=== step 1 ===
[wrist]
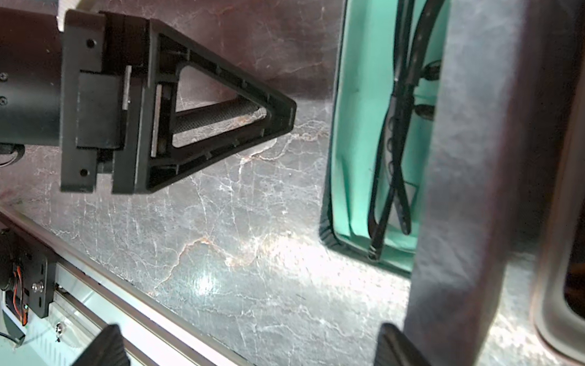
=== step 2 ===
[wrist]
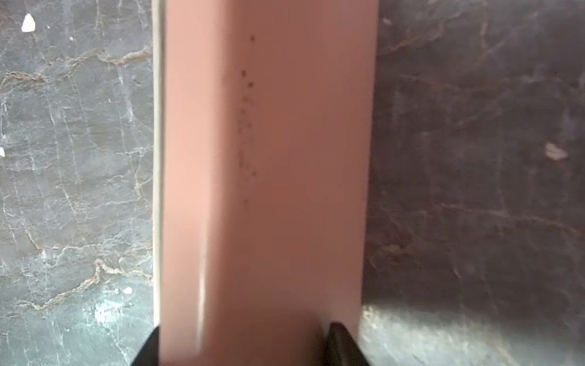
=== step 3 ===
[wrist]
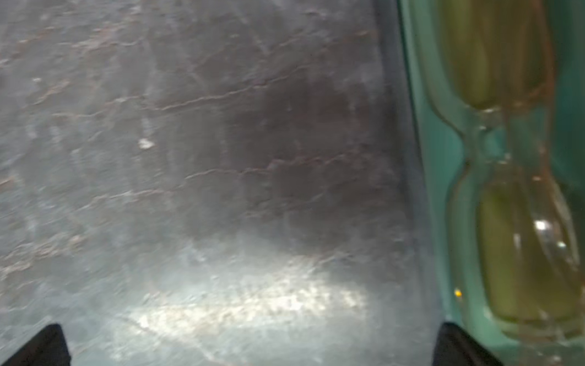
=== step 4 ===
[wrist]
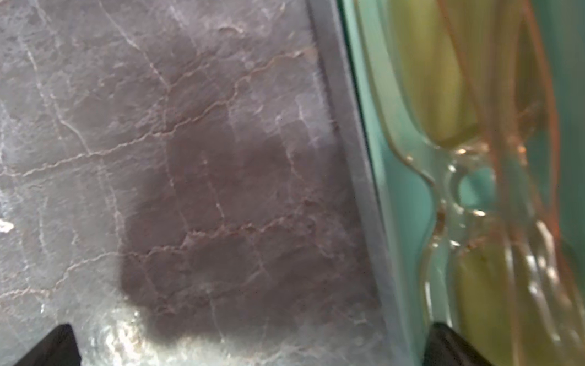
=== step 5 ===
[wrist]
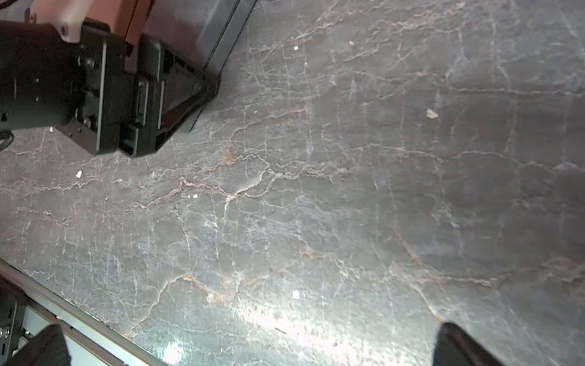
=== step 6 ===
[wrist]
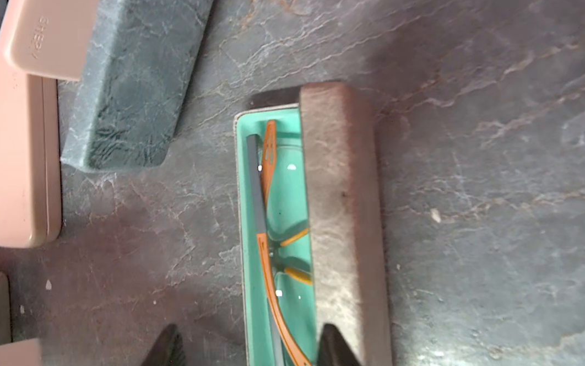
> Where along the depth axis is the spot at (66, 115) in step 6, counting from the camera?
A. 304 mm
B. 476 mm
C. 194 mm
A.
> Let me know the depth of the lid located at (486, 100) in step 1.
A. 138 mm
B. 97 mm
B.
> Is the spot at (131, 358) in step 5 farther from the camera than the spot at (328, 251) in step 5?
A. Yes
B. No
A.
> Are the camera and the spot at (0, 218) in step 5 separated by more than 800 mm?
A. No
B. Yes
A.
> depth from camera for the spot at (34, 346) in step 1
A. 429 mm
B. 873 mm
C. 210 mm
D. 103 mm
A.
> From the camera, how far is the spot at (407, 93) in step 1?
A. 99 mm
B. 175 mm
B.
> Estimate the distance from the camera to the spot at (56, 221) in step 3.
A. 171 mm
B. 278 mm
A.
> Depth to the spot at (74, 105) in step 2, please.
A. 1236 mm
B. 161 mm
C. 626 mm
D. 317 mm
B.
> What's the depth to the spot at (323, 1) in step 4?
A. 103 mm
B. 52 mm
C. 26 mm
A.
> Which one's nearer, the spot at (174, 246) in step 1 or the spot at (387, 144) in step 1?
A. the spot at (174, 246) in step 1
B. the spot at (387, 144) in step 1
B.
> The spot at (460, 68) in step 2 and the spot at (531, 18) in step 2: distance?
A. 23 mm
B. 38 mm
A.
